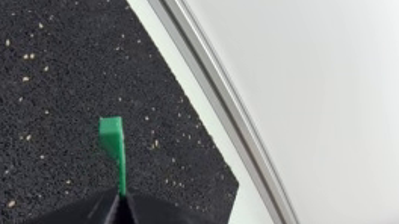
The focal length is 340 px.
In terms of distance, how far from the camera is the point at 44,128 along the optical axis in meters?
0.24

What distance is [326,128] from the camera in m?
0.59

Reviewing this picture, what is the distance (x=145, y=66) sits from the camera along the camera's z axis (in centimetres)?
39.8

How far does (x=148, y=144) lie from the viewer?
355 millimetres

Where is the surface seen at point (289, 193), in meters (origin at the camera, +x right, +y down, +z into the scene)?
(0.190, 0.164, 0.683)

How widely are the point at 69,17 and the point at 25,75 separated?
91 millimetres

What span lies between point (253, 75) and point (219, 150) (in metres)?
0.15

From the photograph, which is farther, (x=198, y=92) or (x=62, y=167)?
(x=198, y=92)

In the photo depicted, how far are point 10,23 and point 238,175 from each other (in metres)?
0.44

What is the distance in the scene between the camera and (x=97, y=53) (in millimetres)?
326

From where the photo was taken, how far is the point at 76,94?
0.28 metres

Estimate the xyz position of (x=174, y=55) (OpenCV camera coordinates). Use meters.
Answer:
(-0.036, -0.084, 0.506)

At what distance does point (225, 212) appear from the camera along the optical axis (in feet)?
1.51

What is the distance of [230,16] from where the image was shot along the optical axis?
20.57 inches

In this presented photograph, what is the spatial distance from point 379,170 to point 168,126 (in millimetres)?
458

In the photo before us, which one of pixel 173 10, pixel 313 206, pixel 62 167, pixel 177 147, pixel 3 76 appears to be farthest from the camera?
pixel 313 206

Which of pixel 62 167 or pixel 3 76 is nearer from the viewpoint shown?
pixel 3 76
